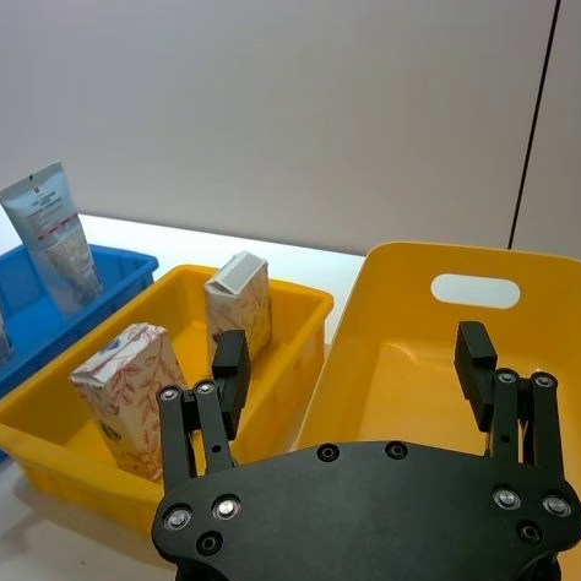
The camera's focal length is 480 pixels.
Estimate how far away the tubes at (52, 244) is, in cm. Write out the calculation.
Real size ≈ 5.4 cm
Edge pixels: (30, 255), (83, 229)
Size in pixels = √((83 − 30)² + (255 − 229)²) = 59 px
Depth = focal length × real size / size in pixels = 480 × 5.4 / 59 = 43.9 cm
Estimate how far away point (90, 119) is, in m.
0.708
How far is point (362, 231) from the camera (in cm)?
66.2
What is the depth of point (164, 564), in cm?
32.4
